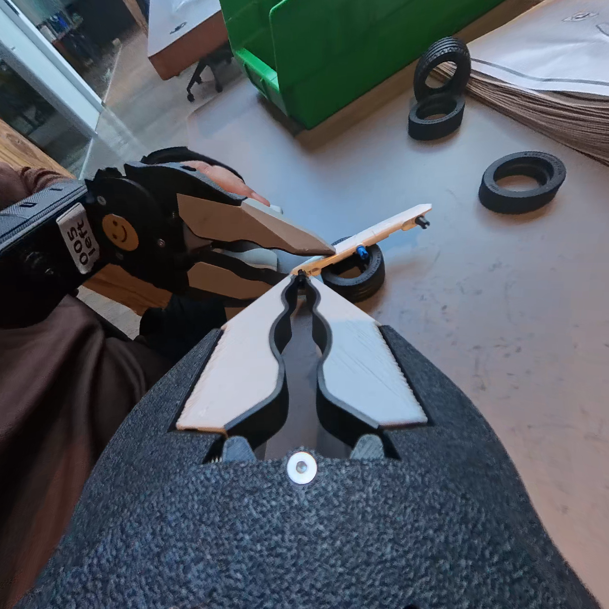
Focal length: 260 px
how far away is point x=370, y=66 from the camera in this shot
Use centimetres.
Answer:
Close to 27.0 centimetres.
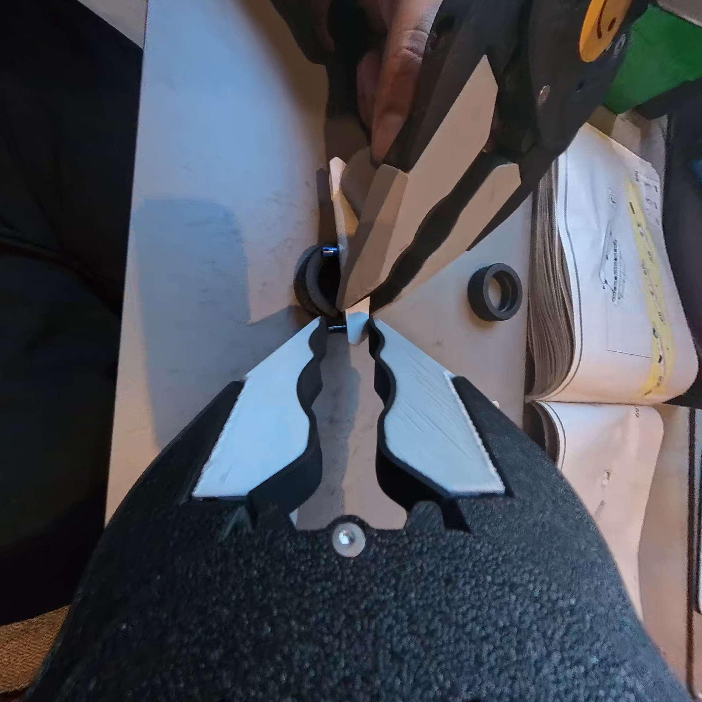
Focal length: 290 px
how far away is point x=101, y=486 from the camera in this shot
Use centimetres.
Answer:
Close to 20.8 centimetres.
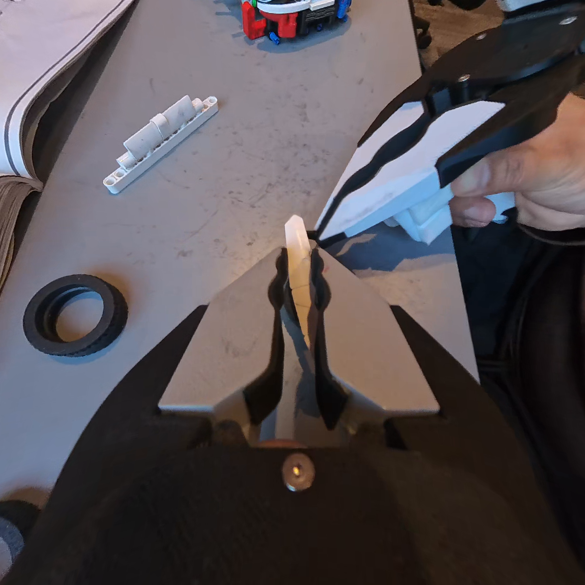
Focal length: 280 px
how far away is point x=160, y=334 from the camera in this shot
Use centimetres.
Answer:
Close to 16.1 centimetres.
